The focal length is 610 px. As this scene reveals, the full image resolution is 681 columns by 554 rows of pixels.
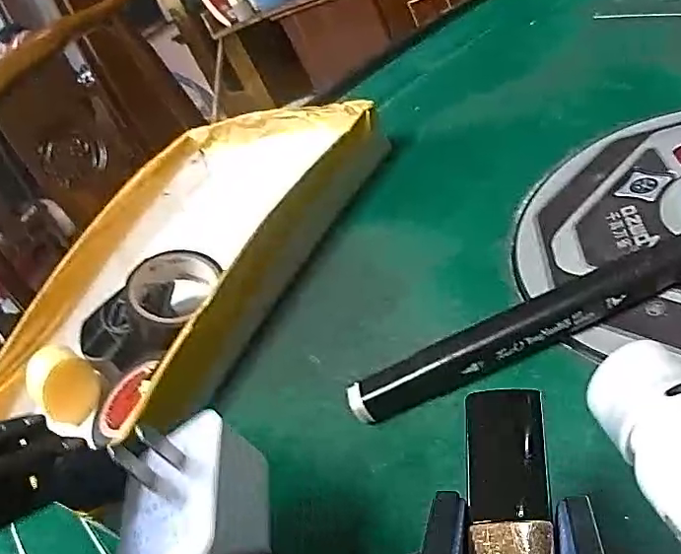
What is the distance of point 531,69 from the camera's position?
42.3 cm

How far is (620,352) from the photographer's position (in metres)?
0.153

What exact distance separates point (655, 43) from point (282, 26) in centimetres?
184.9

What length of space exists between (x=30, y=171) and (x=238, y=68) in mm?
1772

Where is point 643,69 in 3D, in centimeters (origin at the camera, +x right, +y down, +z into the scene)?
(19.2, -14.7, 35.6)

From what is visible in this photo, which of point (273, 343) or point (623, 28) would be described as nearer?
point (273, 343)

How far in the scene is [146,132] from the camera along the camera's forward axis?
94.3 cm

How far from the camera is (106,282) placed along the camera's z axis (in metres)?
0.416

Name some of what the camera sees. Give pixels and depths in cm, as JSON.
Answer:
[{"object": "black marker", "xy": [535, 322], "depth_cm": 20.4}, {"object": "black lipstick tube", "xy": [510, 544], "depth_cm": 9.9}, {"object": "adapter", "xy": [195, 505], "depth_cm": 13.2}]

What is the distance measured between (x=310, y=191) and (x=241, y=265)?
0.227 ft

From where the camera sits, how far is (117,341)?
12.47 inches

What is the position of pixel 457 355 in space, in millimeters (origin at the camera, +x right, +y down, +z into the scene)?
(41, 27, 208)

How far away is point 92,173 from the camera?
34.78 inches

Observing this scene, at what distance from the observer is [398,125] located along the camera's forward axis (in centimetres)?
43.6

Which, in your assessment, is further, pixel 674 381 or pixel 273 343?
pixel 273 343

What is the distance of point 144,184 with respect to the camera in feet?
1.493

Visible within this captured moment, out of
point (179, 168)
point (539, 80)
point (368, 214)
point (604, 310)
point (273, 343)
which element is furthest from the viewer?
point (179, 168)

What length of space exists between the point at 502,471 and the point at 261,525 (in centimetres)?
6.1
